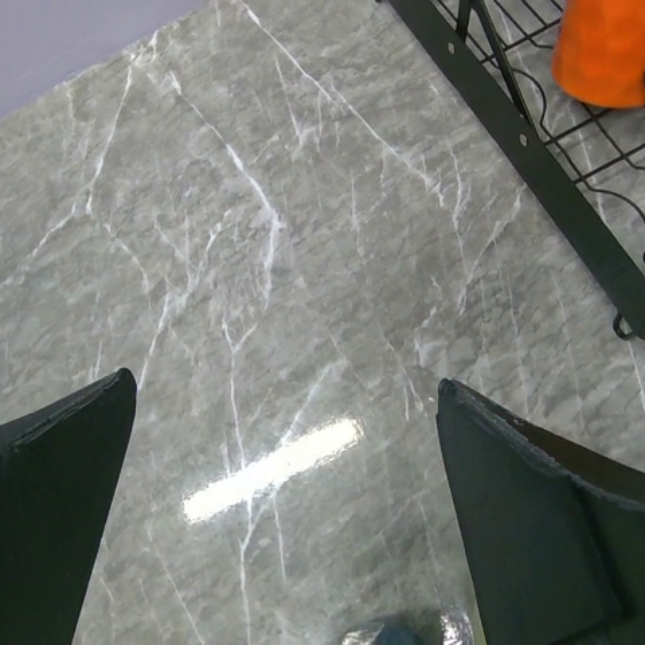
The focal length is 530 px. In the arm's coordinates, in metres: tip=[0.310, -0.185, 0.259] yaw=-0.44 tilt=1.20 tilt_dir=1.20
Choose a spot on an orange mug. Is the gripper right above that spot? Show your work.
Orange mug: at (610, 39)
Where the gripper would land: (358, 454)
Offset right in the image ~ 0.170 m
Offset up in the image ~ 0.242 m
Image right, in the arm's axes = (cos(yaw), sin(yaw)) = (cos(-0.44), sin(-0.44)) = (0.905, -0.426)
Image up, in the arm's axes = (-sin(yaw), cos(yaw)) = (0.426, 0.905)
Move = offset right * image right + offset up * image up = 0.170 * (0.905, -0.426) + 0.242 * (0.426, 0.905) = (0.257, 0.147) m
Target = tip + move = (0.310, -0.185) + (0.257, 0.147) = (0.567, -0.038) m
Length of the move = sqrt(0.257**2 + 0.147**2) = 0.296 m
Lined up (within 0.02 m)? 0.296 >= 0.02, so no
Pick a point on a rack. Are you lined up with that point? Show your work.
Rack: at (634, 184)
Where the gripper would land: (358, 454)
Offset right in the image ~ 0.212 m
Offset up in the image ~ 0.196 m
Image right, in the arm's axes = (cos(yaw), sin(yaw)) = (cos(-0.44), sin(-0.44)) = (0.905, -0.426)
Image up, in the arm's axes = (-sin(yaw), cos(yaw)) = (0.426, 0.905)
Move = offset right * image right + offset up * image up = 0.212 * (0.905, -0.426) + 0.196 * (0.426, 0.905) = (0.275, 0.087) m
Target = tip + move = (0.310, -0.185) + (0.275, 0.087) = (0.585, -0.098) m
Length of the move = sqrt(0.275**2 + 0.087**2) = 0.288 m
Lined up (within 0.02 m)? 0.288 >= 0.02, so no
